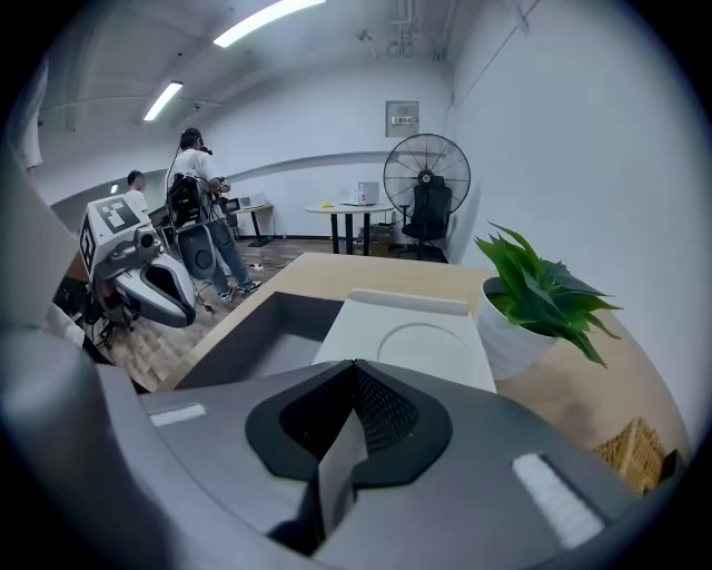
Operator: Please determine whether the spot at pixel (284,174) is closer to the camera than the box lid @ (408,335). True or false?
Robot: false
